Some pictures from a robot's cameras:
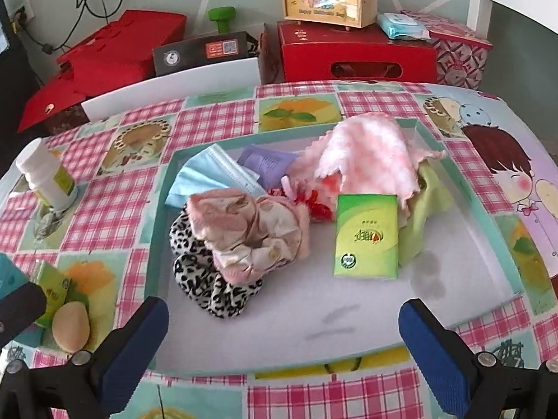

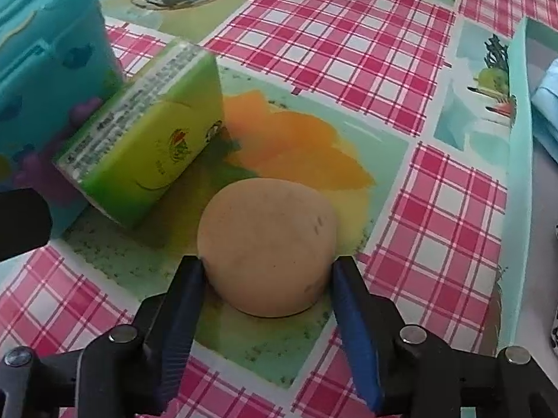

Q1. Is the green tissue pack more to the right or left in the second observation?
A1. Left

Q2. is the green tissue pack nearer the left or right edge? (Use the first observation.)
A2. Right

